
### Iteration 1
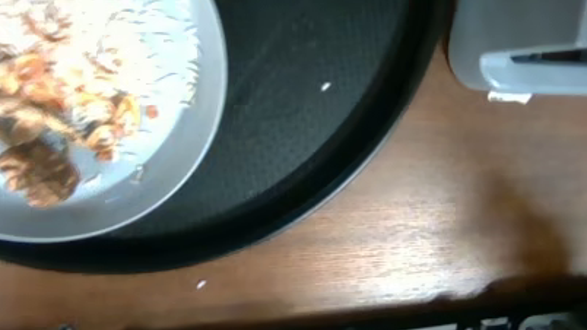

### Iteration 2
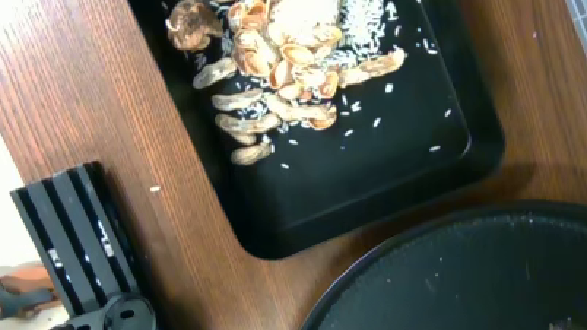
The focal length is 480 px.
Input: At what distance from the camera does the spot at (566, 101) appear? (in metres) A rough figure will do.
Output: ~0.33 m
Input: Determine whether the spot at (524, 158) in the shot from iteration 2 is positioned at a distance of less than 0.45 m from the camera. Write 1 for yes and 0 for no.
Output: 1
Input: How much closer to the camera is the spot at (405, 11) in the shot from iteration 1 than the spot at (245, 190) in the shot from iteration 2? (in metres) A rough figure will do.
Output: 0.06 m
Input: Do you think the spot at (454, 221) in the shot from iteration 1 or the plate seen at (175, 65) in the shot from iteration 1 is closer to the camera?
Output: the plate seen at (175, 65) in the shot from iteration 1
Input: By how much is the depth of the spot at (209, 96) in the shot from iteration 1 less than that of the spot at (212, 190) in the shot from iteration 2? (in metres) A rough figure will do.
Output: 0.08 m
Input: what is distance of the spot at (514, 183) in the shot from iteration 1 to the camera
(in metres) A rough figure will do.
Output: ~0.35 m
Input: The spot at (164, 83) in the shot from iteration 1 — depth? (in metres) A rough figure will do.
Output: ~0.27 m
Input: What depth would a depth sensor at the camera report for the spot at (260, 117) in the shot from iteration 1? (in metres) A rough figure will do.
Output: ~0.29 m
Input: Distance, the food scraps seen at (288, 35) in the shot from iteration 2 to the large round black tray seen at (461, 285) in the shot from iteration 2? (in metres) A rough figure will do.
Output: ~0.22 m
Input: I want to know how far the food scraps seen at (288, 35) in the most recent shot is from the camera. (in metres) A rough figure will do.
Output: ~0.33 m
